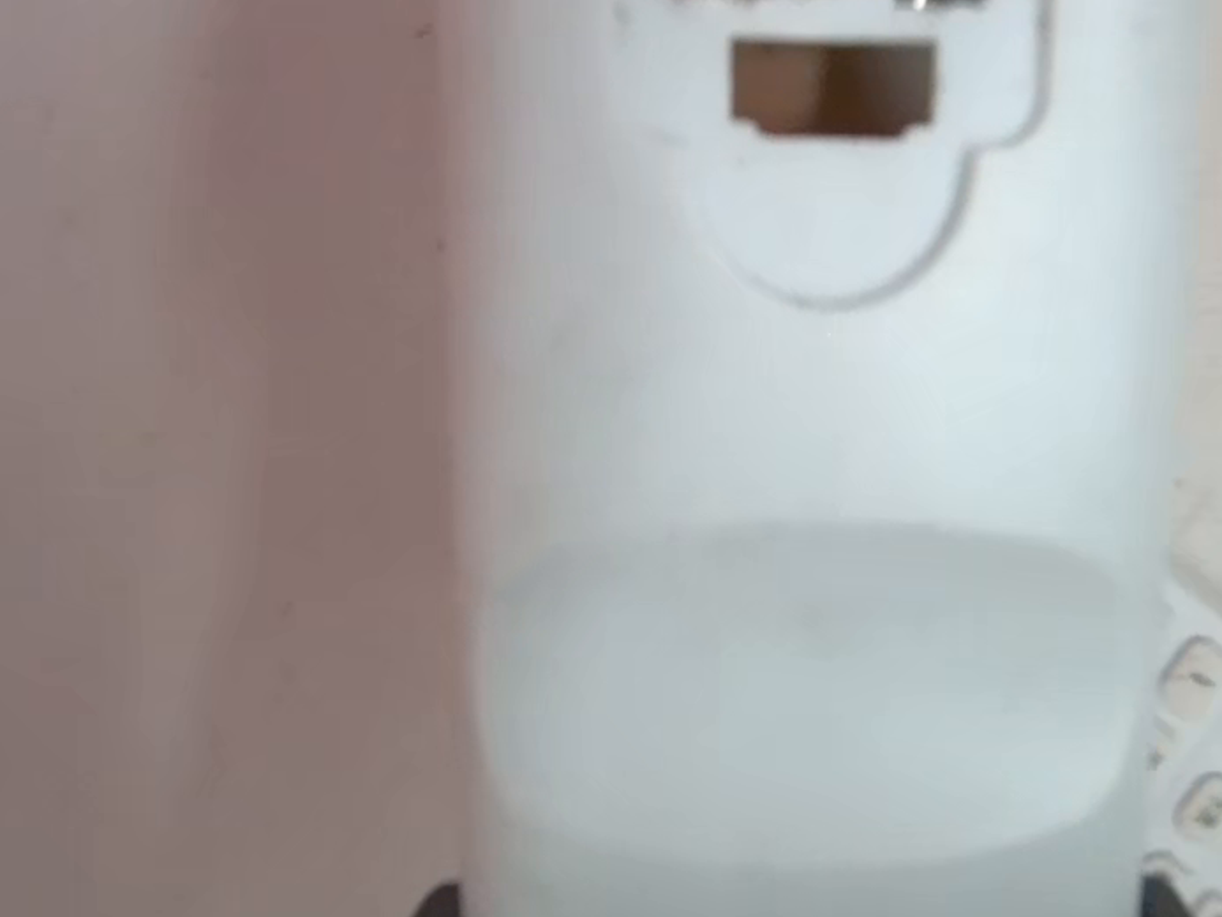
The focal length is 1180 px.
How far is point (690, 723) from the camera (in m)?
0.067
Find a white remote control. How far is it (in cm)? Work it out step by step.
Pixel: (806, 380)
Endpoints: (457, 305), (1184, 305)
Span in the image = 1184 - 457 = 727 px
Actual span: about 4.2 cm
Depth = focal length * actual span / span in the image = 1180 * 4.2 / 727 = 6.8 cm
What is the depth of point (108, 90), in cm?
22.3
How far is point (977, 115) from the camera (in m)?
0.065
